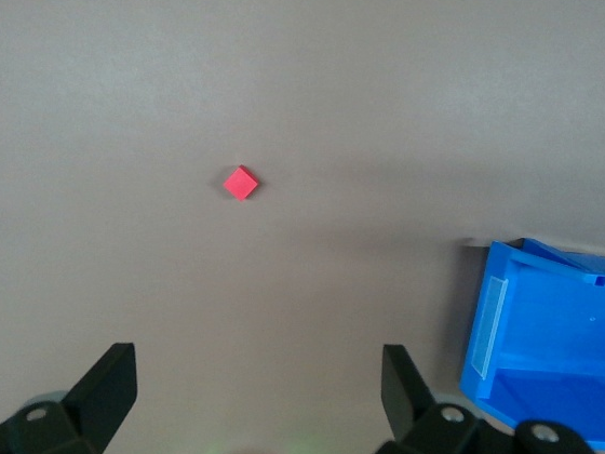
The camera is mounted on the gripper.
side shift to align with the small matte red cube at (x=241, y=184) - 0.054 meters to the left
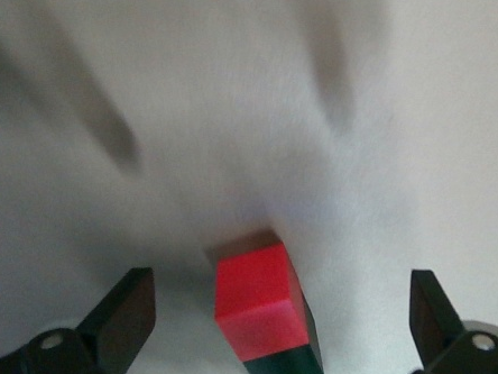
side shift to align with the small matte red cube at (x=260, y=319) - 0.011 meters to the left
